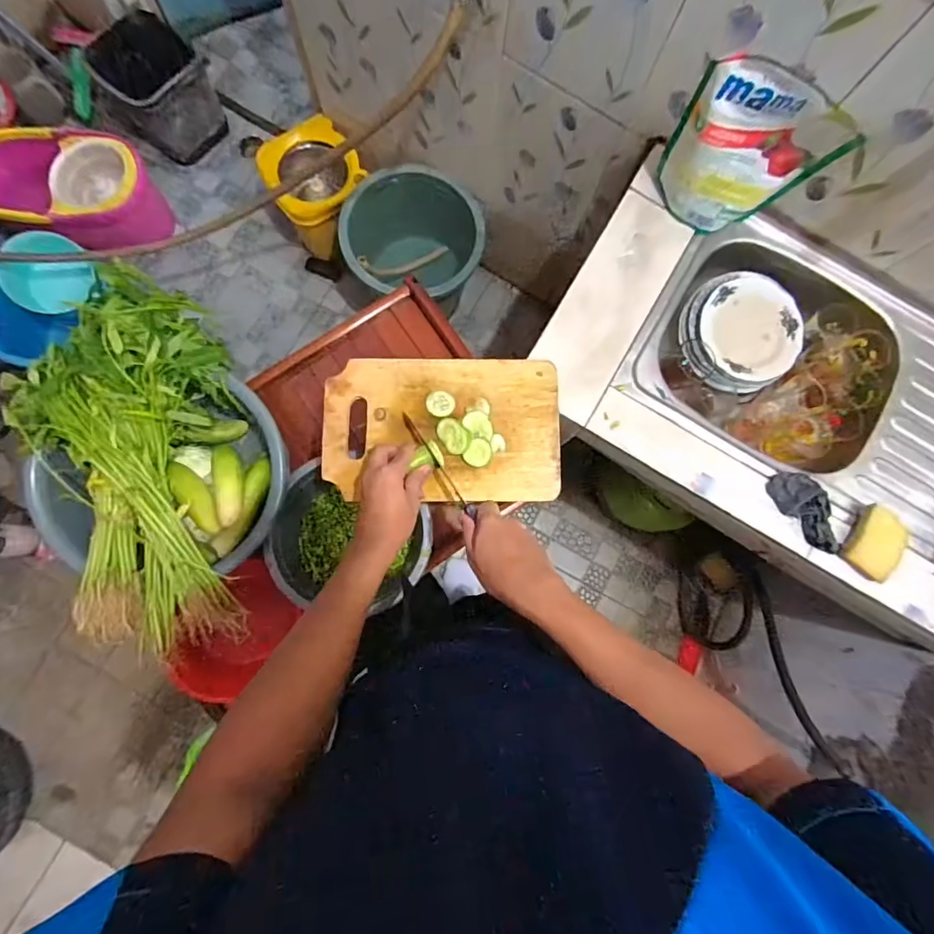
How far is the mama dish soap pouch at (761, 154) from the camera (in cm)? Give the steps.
Edge pixels: (661, 196), (825, 92)
Real span ~ 27.3 cm
Apparent span = sqrt((825 - 661)**2 + (196 - 92)**2) = 194 px
Focal length ~ 490 px
Depth = focal length * real span / apparent span = 490 * 27.3 / 194 = 69.0 cm
